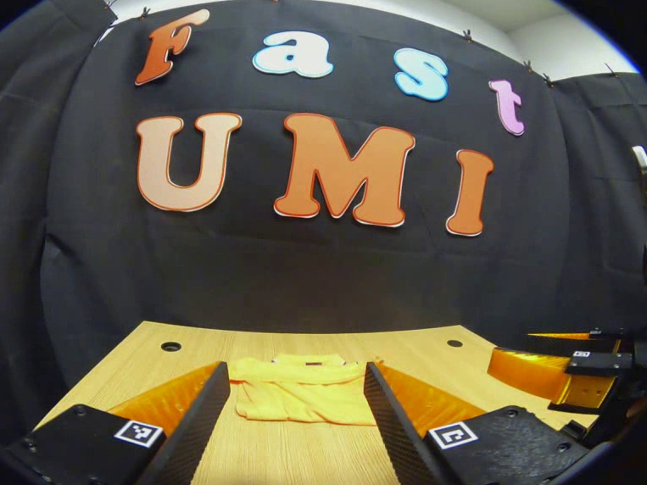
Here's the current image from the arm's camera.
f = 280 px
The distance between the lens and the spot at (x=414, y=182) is 75.8 centimeters.
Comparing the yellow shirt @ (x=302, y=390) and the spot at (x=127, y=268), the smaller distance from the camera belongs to the yellow shirt @ (x=302, y=390).
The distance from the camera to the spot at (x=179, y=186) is 65.8 centimeters.
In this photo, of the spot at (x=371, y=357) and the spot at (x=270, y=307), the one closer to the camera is the spot at (x=371, y=357).
